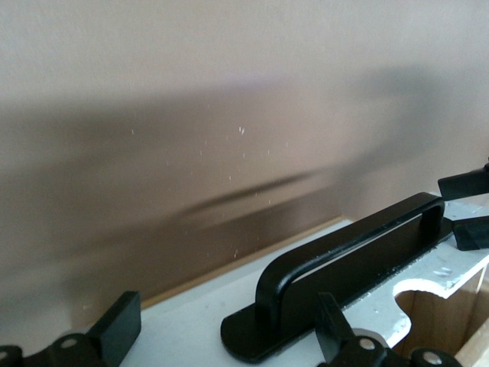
Relative to the jaws and in their own frame, the handle near <306, 258> is 4.2 cm right, 2.5 cm up and 0.5 cm back.
